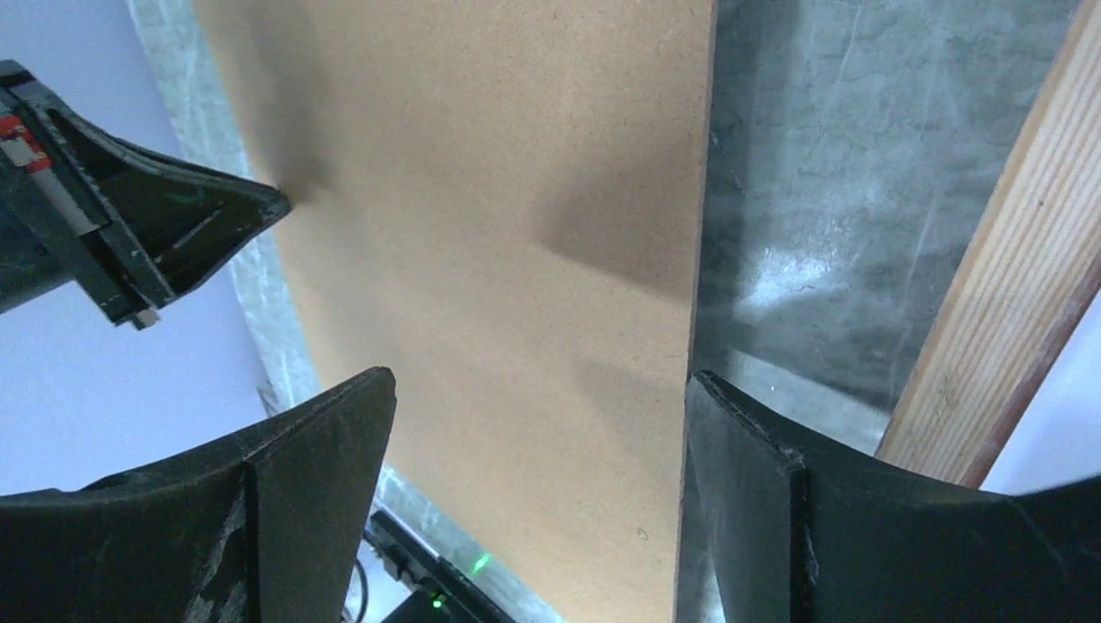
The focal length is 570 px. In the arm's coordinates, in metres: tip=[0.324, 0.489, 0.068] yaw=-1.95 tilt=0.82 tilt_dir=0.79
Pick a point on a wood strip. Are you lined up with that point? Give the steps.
Wood strip: pixel (1022, 291)
Where the gripper would land if lowered vertically: (626, 323)
Gap right in the image ≈ 0.084 m
Gap up in the image ≈ 0.049 m
Image right, in the arm's axes = (cos(yaw), sin(yaw)) = (cos(-1.95), sin(-1.95)) = (-0.370, -0.929)
Image up, in the arm's axes = (-sin(yaw), cos(yaw)) = (0.929, -0.370)
Move = gap right × image right + gap up × image up = 0.084 × (-0.370, -0.929) + 0.049 × (0.929, -0.370) = (0.014, -0.096) m
New position = tip + move = (0.324, 0.489) + (0.014, -0.096) = (0.338, 0.393) m
Distance to move = √(0.014² + (-0.096)²) = 0.097 m
Lined up (within 0.02 m)? 0.097 ≥ 0.02, so no
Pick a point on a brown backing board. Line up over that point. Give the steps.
Brown backing board: pixel (475, 133)
Where the gripper would land if lowered vertically: (626, 323)
Gap right in the image ≈ -0.064 m
Gap up in the image ≈ 0.044 m
Image right, in the arm's axes = (cos(yaw), sin(yaw)) = (cos(-1.95), sin(-1.95)) = (-0.370, -0.929)
Image up, in the arm's axes = (-sin(yaw), cos(yaw)) = (0.929, -0.370)
Move = gap right × image right + gap up × image up = -0.064 × (-0.370, -0.929) + 0.044 × (0.929, -0.370) = (0.065, 0.043) m
New position = tip + move = (0.324, 0.489) + (0.065, 0.043) = (0.389, 0.532) m
Distance to move = √(0.065² + 0.043²) = 0.078 m
Already lined up (within 0.02 m)? 0.078 ≥ 0.02, so no
